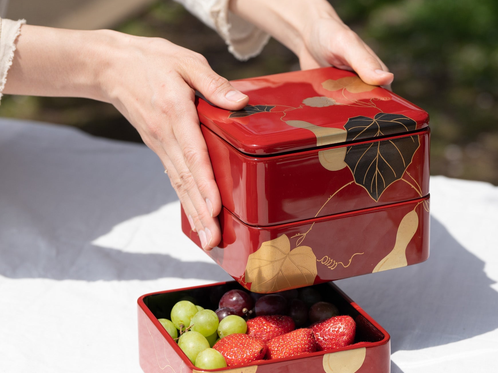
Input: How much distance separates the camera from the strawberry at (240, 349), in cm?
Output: Looks like 82.4 cm.
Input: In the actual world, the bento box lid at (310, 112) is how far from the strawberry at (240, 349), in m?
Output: Somewhere around 0.182 m.
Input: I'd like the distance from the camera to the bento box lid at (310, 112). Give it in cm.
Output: Estimated at 85.7 cm.
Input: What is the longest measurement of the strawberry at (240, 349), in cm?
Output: Estimated 3.8 cm.
